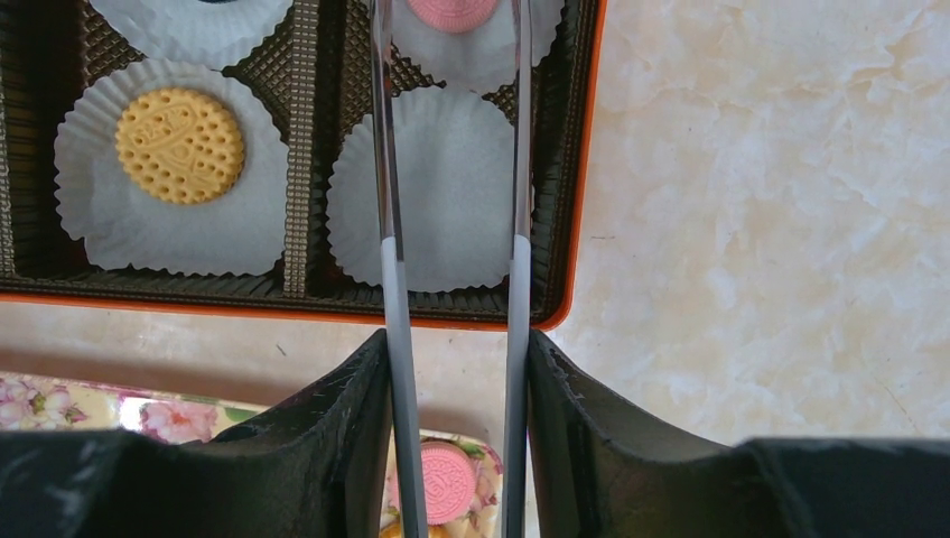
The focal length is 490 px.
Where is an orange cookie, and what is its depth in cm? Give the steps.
Location: (179, 145)
Edges: (179, 89), (179, 203)
Apparent size = 203 - 89 = 114 px
Real size ≈ 4.7 cm
Distance from the camera = focal length * real size / apparent size = 490 * 4.7 / 114 = 20.2 cm
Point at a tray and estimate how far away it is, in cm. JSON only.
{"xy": [64, 49], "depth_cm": 18.9}
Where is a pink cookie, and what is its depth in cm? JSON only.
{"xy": [446, 464], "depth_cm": 24.9}
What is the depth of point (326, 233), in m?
0.202
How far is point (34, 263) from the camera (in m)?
0.180
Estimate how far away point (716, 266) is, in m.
0.258
